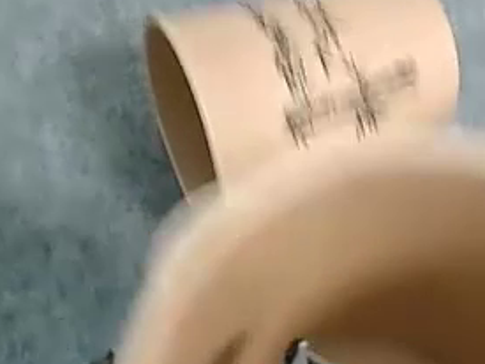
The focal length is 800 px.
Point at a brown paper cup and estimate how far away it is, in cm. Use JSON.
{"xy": [353, 60], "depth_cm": 25.2}
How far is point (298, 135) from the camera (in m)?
0.25
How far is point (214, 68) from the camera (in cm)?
24.4
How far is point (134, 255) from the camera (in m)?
0.30
